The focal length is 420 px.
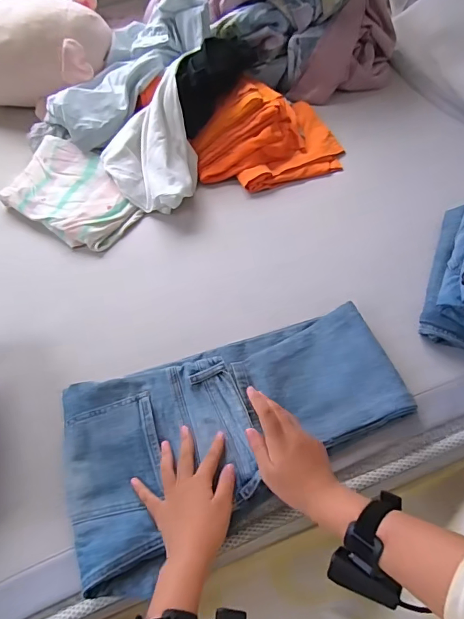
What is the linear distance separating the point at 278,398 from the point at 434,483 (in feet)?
0.88

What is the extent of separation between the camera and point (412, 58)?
0.99m

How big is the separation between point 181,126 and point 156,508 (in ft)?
2.21

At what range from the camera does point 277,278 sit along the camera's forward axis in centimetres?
76.1

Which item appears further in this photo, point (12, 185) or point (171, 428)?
point (12, 185)

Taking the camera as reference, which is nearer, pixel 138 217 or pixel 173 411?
pixel 173 411

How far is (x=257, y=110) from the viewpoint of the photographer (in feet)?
2.75

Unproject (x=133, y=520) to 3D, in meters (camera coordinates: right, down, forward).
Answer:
(-0.117, 0.252, 0.502)

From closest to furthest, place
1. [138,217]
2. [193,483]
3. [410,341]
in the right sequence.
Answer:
[193,483]
[410,341]
[138,217]

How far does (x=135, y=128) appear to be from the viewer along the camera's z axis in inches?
32.78

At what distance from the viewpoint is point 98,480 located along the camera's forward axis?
53.0 cm

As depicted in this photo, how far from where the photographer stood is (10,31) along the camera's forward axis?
85.6 cm

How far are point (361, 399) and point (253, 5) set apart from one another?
2.812 feet

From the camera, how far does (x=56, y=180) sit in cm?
82.6

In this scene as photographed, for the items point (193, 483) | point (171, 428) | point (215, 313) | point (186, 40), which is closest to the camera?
point (193, 483)

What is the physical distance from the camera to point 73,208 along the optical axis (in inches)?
30.79

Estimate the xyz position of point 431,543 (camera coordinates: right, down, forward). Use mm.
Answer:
(175, 205, 370)

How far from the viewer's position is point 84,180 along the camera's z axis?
82.4cm

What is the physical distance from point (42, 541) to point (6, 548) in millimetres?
44

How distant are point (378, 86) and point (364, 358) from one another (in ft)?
2.30

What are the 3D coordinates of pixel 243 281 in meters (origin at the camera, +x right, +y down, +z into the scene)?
(0.020, -0.049, 0.745)

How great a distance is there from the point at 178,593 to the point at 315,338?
0.36m

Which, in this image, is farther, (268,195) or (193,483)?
(268,195)
